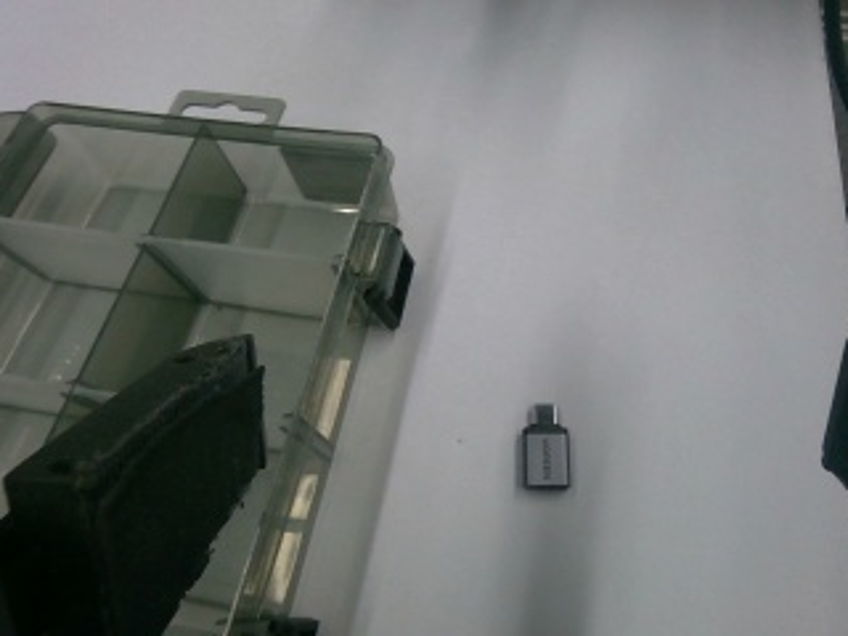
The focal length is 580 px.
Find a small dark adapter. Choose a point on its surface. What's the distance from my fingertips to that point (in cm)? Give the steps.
Where the fingertips would meet: pixel (542, 356), depth ≈ 11.4 cm
Small dark adapter: pixel (544, 435), depth ≈ 18.1 cm
Forward = object depth - fingertip depth = 18.1 - 11.4 = 6.7 cm
Right of the fingertips ≈ 0.7 cm
Down from the fingertips ≈ 2.9 cm
Straight-line distance = √(forward² + right² + down²) = √(6.7² + 0.7² + 2.9²) = 7.3 cm
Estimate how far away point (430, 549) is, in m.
0.17
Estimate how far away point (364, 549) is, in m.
0.18
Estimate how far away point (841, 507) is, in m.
0.18
